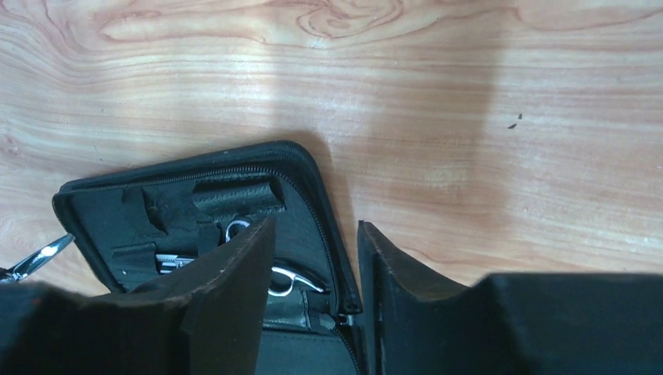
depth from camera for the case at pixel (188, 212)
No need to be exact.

Approximately 21 centimetres.

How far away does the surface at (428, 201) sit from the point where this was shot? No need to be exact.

Approximately 16 centimetres.

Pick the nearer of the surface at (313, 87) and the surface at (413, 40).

The surface at (413, 40).

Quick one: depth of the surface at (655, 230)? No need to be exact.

Approximately 13 centimetres.

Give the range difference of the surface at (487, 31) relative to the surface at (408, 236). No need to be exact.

Approximately -5 centimetres.

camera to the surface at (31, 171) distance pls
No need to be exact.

Approximately 27 centimetres.

